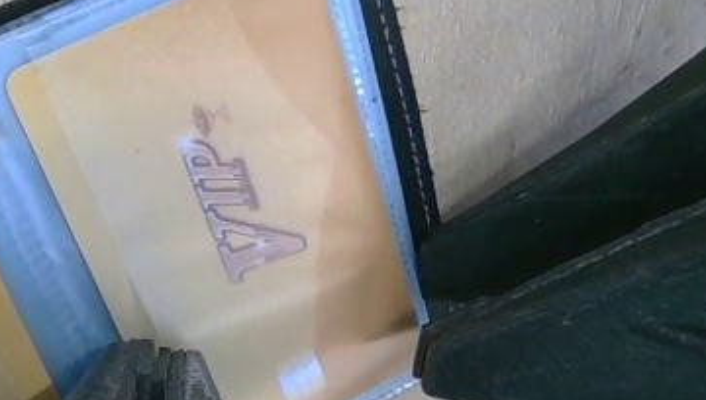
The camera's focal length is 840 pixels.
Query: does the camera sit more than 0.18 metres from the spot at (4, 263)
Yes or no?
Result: no
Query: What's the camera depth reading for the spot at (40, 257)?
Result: 0.126 metres
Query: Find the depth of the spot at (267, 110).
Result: 0.145 metres
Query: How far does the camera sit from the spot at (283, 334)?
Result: 0.158 metres
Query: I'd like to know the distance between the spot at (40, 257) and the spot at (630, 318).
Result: 0.093 metres
